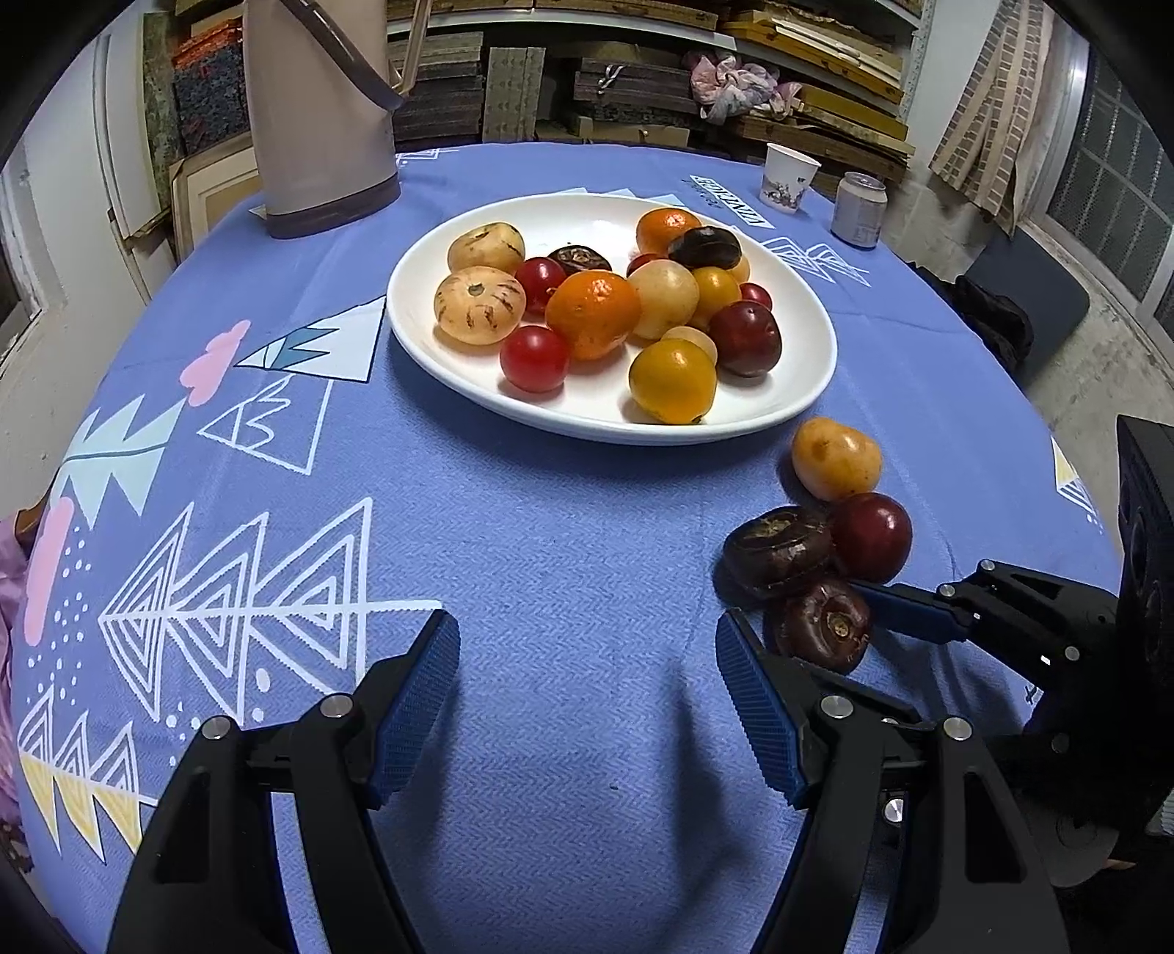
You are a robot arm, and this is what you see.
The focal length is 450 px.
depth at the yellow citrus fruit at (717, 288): 222 millimetres
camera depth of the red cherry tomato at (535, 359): 185 millimetres
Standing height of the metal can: 88 millimetres
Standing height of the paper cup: 79 millimetres
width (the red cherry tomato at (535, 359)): 31 millimetres
